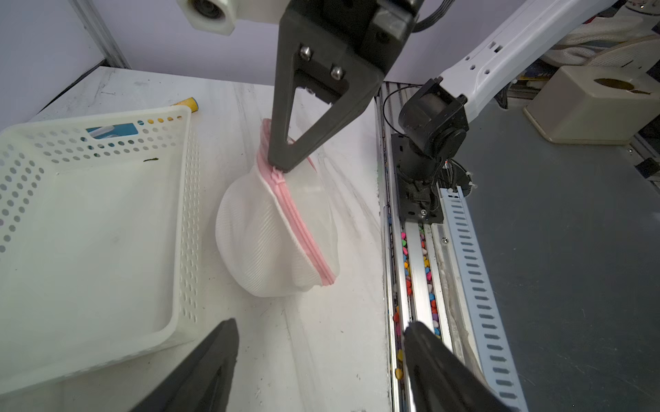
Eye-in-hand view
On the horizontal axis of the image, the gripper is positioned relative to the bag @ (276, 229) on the right.
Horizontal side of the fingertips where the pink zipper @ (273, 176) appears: left
